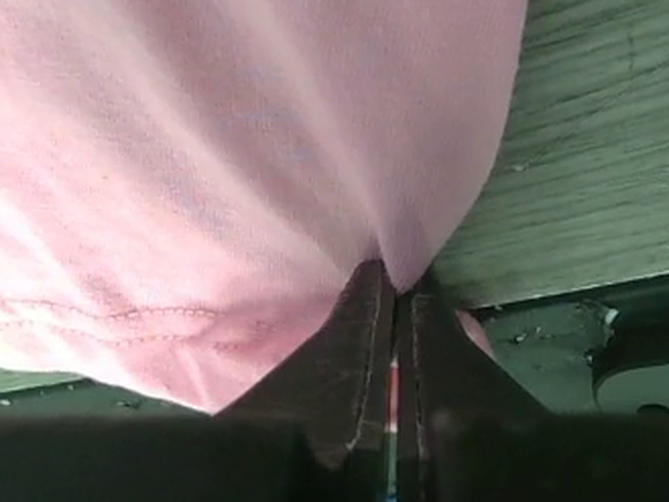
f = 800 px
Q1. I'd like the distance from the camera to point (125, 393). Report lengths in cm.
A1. 20.0 cm

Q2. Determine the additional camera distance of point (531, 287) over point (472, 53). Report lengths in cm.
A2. 3.7 cm

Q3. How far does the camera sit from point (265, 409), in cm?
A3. 8.3 cm

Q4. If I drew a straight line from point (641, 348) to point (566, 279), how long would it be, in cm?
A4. 2.0 cm

